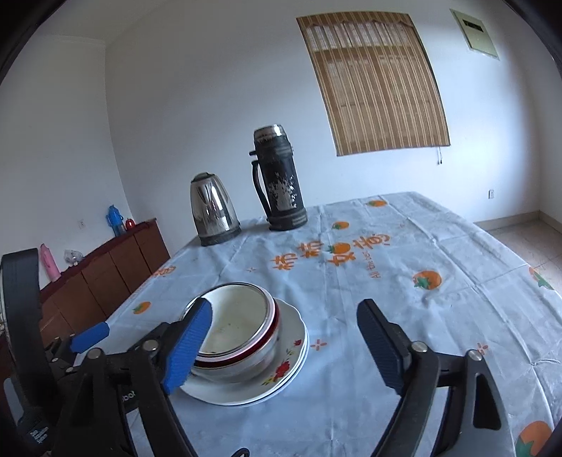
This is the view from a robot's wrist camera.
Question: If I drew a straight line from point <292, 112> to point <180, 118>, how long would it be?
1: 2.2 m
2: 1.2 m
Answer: 2

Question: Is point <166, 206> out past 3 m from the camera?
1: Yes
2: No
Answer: 2

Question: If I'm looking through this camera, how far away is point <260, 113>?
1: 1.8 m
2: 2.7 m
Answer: 1

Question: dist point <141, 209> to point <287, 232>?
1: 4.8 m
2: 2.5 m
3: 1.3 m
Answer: 2

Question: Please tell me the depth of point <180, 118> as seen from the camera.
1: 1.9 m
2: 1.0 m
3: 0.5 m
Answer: 1

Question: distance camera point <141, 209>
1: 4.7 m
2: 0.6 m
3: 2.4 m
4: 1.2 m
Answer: 3

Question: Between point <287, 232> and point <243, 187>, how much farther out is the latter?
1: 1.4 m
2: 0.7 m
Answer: 1

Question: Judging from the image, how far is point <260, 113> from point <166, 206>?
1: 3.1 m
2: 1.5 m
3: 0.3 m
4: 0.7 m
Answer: 2

